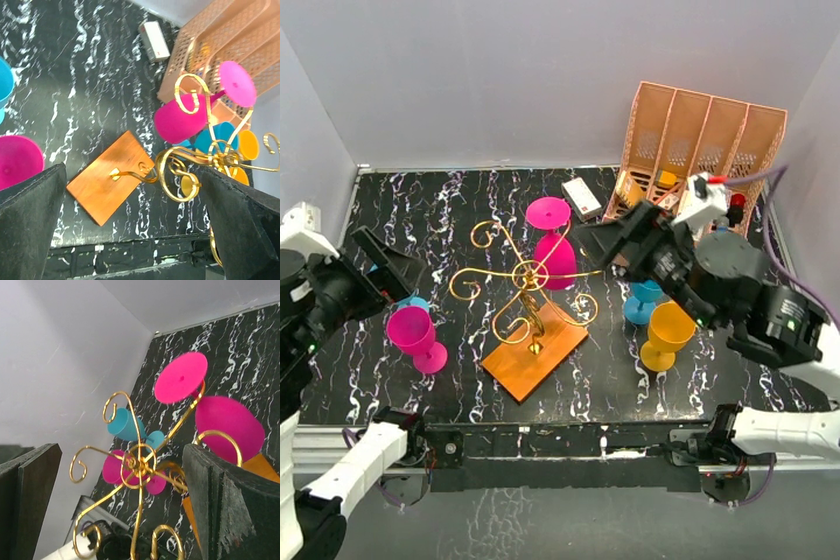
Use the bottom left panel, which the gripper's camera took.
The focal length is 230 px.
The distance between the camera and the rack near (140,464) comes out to 283 millimeters.
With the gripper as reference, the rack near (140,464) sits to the right.
